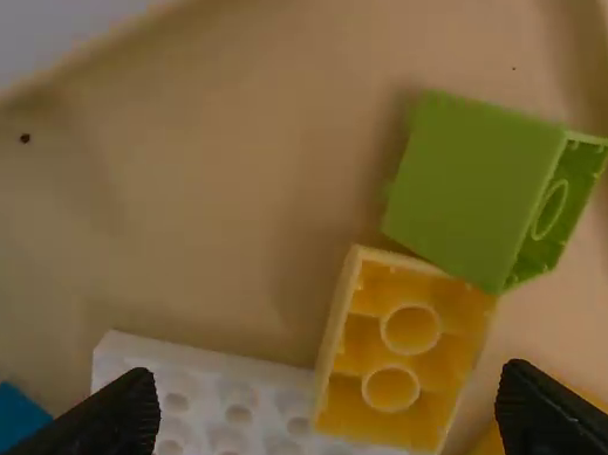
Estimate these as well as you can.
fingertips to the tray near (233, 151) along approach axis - 1.5 inches.
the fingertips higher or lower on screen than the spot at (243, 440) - Higher.
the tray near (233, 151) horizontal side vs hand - Left.
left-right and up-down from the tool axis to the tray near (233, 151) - 0.9 inches left, 1.6 inches up.
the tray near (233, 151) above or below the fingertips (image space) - Above.
